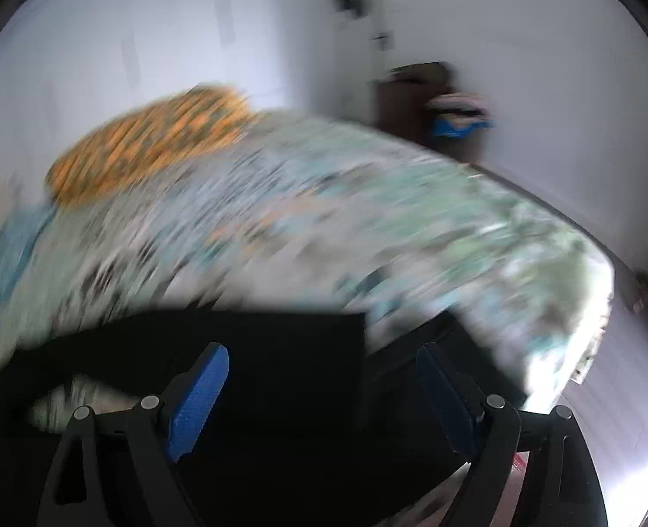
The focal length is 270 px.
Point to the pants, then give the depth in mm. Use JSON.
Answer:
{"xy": [272, 348], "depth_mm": 267}

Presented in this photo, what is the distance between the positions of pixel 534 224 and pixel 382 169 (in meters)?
0.344

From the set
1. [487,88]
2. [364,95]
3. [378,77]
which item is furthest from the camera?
[364,95]

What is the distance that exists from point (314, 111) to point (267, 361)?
9.602 ft

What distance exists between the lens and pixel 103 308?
35.6 cm

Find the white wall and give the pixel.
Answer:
(142, 30)

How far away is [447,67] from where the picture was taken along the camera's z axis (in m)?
1.389

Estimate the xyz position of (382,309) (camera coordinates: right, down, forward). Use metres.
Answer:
(0.065, 0.051, 0.291)

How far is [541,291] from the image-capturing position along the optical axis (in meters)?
0.259

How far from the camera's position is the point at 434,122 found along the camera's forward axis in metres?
1.469

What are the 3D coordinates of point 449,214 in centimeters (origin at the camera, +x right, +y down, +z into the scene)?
(21.0, -8.3, 41.1)

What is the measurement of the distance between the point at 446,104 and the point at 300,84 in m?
1.644

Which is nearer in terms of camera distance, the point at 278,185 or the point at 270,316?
the point at 270,316

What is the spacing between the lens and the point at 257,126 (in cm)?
108.3

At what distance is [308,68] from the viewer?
2.255 metres

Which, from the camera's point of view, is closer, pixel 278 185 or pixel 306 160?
pixel 278 185

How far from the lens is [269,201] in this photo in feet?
1.695

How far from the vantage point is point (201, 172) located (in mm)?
727

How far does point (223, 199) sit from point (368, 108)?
249.4 centimetres
